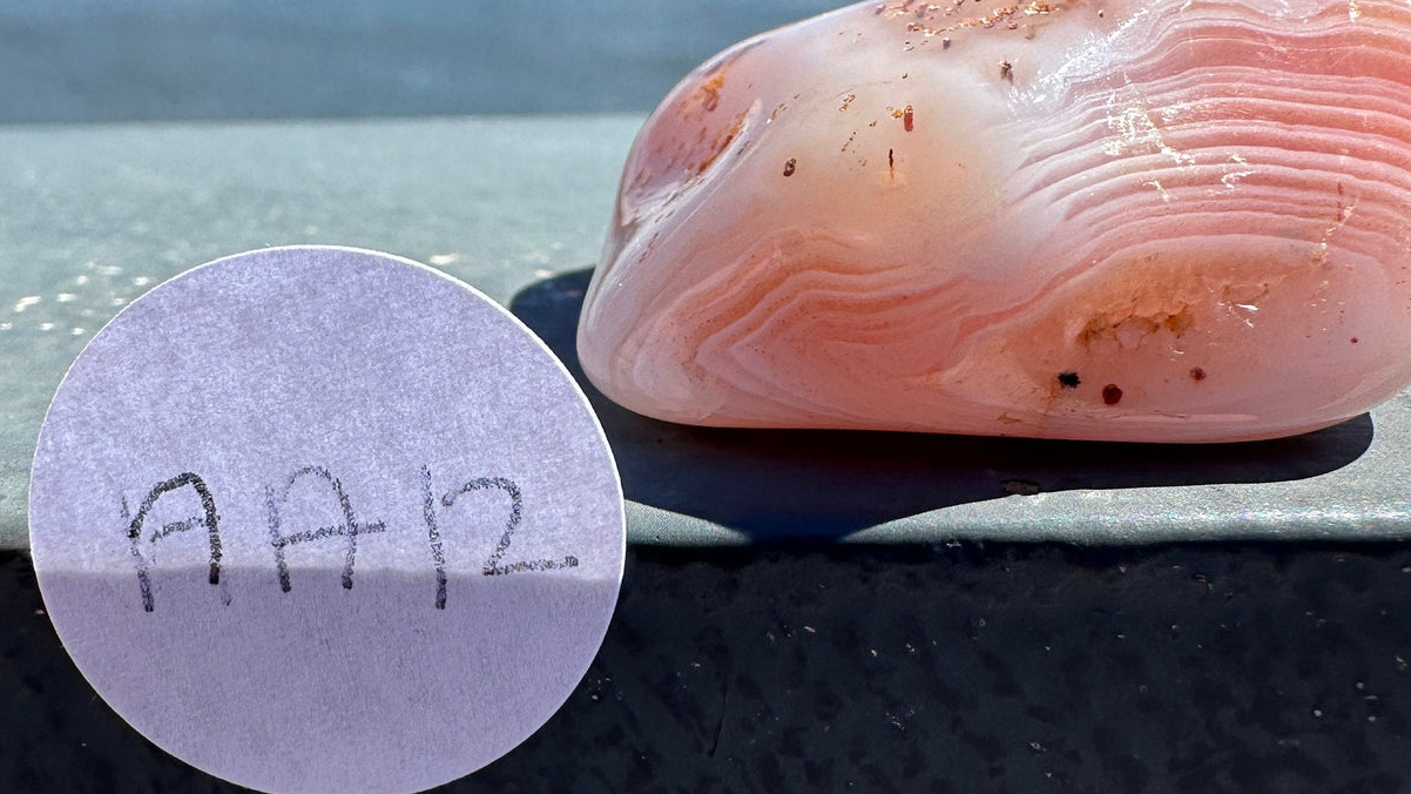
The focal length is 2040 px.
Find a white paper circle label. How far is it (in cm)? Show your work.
Pixel: (324, 522)
Opposite edges: (40, 441), (609, 609)
Size in pixels = √((609 - 40)² + (609 - 441)²) = 593 px
Physical size ≈ 2.5 cm
Depth = focal length × physical size / size in pixels = 2040 × 2.5 / 593 = 8.6 cm
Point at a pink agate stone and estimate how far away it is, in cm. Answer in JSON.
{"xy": [1086, 183], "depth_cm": 9.0}
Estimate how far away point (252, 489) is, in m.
0.085
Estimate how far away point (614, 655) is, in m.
0.087
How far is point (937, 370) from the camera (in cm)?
9.3
